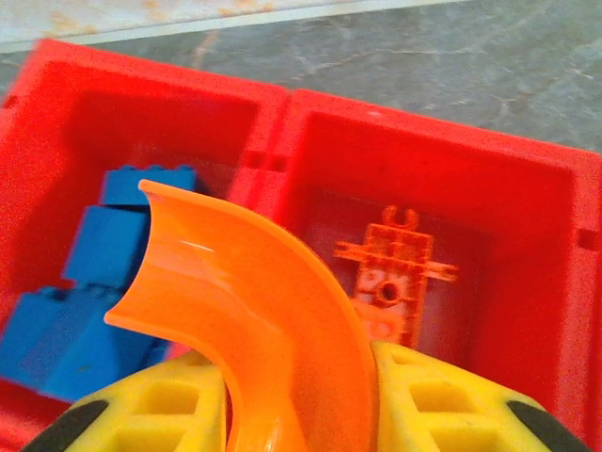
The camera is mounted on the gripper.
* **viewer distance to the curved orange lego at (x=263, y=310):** 8 cm
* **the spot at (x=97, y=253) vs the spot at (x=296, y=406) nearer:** The spot at (x=296, y=406)
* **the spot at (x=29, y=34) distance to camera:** 28 cm
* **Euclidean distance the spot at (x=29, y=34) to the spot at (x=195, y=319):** 32 cm
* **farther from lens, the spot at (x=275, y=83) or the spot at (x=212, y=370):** The spot at (x=275, y=83)
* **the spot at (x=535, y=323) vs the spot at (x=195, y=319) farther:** The spot at (x=535, y=323)
